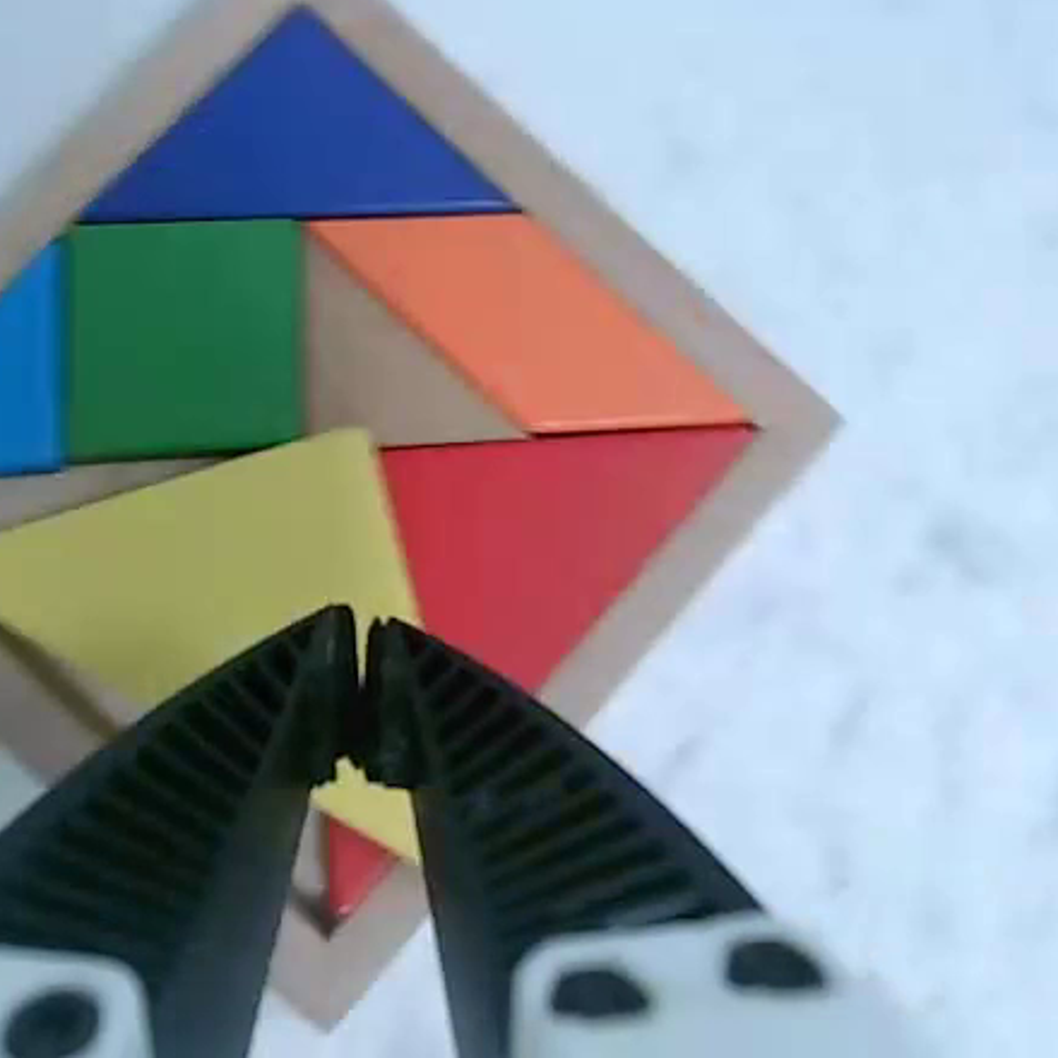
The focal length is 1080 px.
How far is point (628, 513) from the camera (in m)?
0.166
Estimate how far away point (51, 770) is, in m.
0.160
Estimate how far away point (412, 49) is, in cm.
17.3
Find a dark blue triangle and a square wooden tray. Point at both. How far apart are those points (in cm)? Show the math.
Dark blue triangle: at (299, 133), depth ≈ 17.0 cm
Square wooden tray: at (732, 373), depth ≈ 17.1 cm
Difference in the image plane ≈ 7.8 cm
Depth difference = 17.1 − 17.0 = 0.1 cm
Total distance = √(difference in the image plane² + depth difference²) = √(7.8² + 0.1²) = 7.8 cm
